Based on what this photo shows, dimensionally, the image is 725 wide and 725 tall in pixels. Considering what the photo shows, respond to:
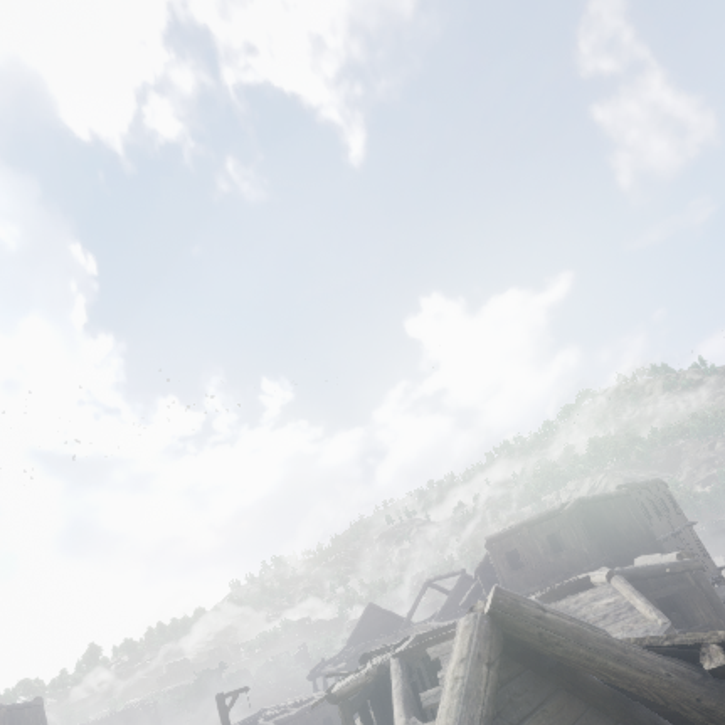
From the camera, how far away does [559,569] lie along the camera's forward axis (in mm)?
24490

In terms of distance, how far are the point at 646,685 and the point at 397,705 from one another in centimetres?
1114

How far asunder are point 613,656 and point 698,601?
13.3 meters

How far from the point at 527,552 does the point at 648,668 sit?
2271cm

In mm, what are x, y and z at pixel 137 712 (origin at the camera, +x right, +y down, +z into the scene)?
(-31845, 50090, 69594)

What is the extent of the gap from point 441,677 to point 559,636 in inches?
442

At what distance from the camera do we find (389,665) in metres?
15.7

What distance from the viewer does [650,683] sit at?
15.1 ft

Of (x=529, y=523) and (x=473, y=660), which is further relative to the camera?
(x=529, y=523)

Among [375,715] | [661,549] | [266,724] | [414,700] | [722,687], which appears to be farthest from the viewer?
[266,724]

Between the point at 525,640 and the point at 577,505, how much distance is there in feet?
77.1

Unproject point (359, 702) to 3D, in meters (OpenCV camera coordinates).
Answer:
(-0.12, 11.31, 16.33)

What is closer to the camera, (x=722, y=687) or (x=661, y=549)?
(x=722, y=687)

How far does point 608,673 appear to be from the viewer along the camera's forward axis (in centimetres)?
472

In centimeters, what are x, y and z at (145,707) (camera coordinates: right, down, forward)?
(-3179, 5121, 7229)

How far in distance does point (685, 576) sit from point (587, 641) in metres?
13.3

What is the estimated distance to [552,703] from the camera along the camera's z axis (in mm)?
5314

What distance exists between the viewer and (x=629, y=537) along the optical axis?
25.0 m

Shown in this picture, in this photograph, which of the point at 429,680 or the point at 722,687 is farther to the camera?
the point at 429,680

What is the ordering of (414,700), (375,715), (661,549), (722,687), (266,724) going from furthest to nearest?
(266,724)
(661,549)
(375,715)
(414,700)
(722,687)

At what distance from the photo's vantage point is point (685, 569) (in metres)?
15.3

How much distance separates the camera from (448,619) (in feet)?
123

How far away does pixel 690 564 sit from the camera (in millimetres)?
15316
